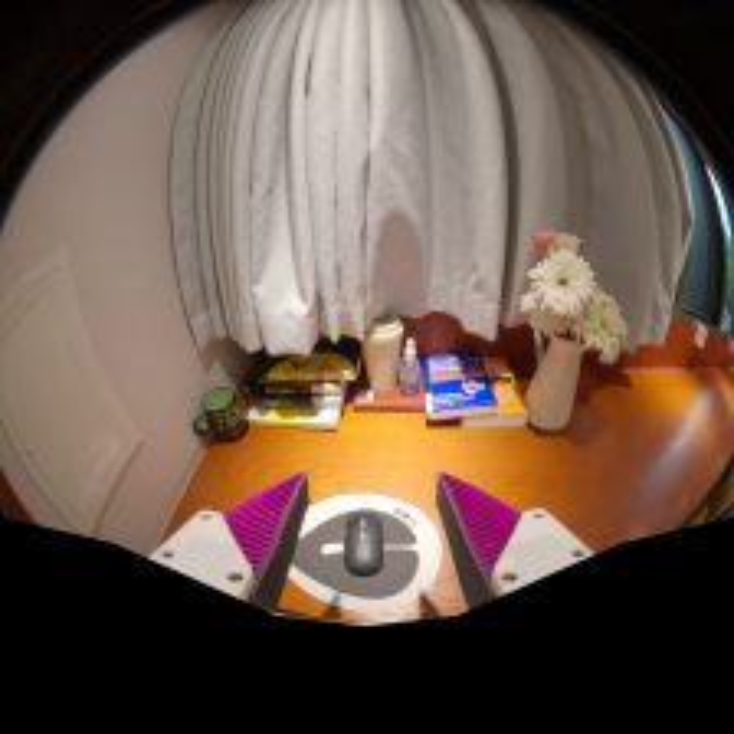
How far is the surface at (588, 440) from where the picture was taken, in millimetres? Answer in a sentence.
The surface at (588, 440) lies at roughly 476 millimetres from the camera.
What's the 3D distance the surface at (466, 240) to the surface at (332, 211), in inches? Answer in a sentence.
The surface at (332, 211) lies at a distance from the surface at (466, 240) of about 10.0 inches.
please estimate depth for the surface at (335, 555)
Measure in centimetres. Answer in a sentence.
The estimated depth of the surface at (335, 555) from the camera is 36.4 centimetres.
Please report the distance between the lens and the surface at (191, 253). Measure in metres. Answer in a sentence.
The distance from the camera to the surface at (191, 253) is 0.456 metres.
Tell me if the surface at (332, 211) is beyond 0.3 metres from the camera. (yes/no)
yes
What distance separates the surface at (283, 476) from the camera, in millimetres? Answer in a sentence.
The depth of the surface at (283, 476) is 499 millimetres.
